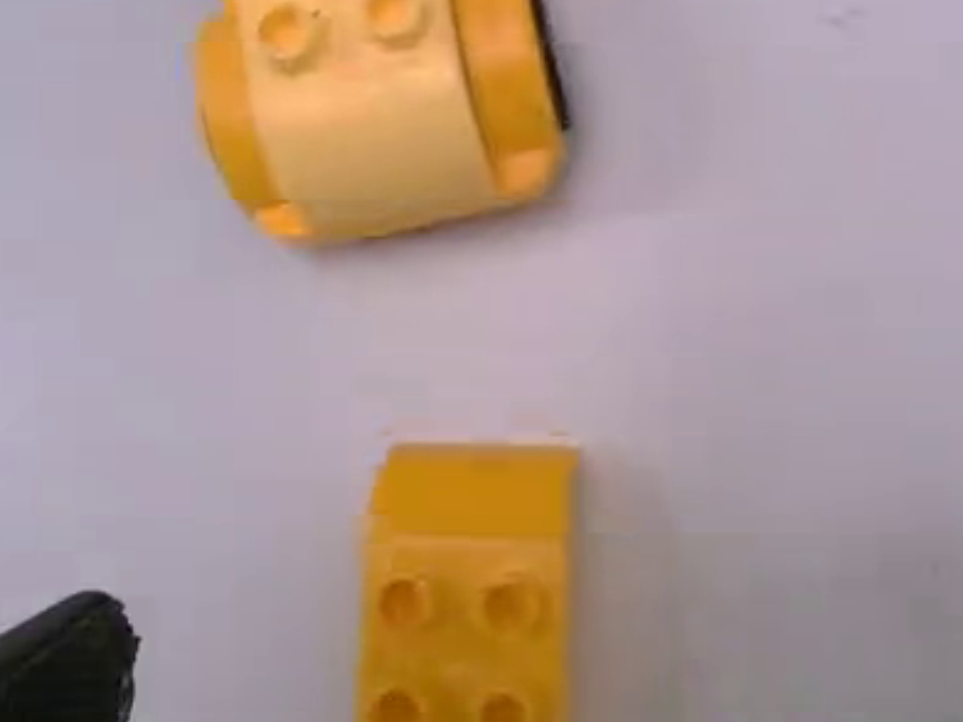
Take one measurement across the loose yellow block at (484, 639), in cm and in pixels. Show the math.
Physical size: about 3.2 cm
Edges: (359, 636), (571, 642)
Size in the image = sqrt((571 - 359)^2 + (642 - 636)^2) = 212 px
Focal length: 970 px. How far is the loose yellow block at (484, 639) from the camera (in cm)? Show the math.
Depth = focal length * physical size / size in the image = 970 * 3.2 / 212 = 14.6 cm
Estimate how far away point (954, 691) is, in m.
0.160
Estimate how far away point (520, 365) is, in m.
0.174
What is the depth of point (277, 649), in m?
0.169
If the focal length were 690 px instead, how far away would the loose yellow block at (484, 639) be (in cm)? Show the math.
Depth = focal length * physical size / size in the image = 690 * 3.2 / 212 = 10.4 cm
